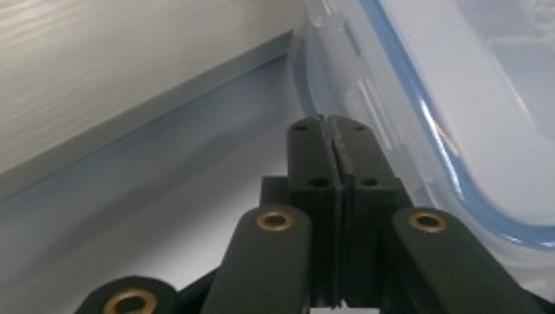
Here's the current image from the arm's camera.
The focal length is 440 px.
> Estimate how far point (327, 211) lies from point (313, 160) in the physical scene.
15 mm.
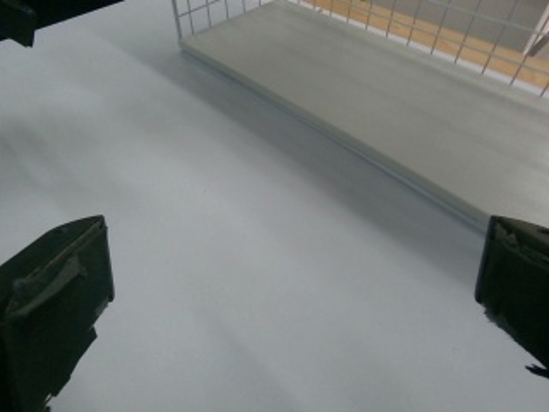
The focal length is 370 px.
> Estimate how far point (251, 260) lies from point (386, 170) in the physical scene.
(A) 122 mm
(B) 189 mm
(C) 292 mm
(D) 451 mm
A
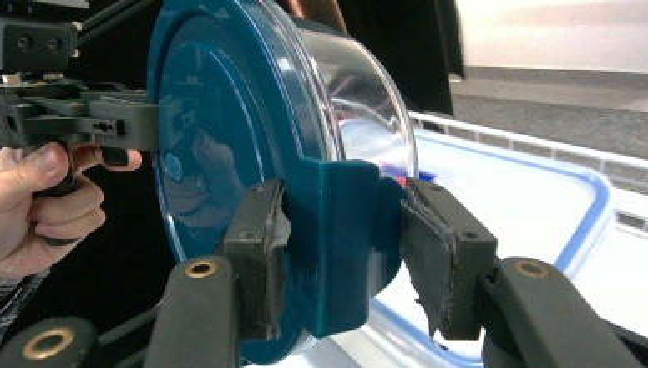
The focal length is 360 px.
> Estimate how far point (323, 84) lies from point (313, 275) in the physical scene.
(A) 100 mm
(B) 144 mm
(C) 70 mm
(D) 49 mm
D
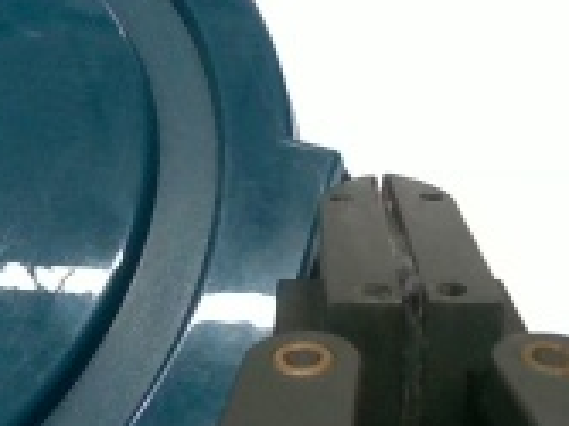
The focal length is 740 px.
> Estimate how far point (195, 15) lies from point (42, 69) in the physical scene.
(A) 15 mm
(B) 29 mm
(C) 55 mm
B
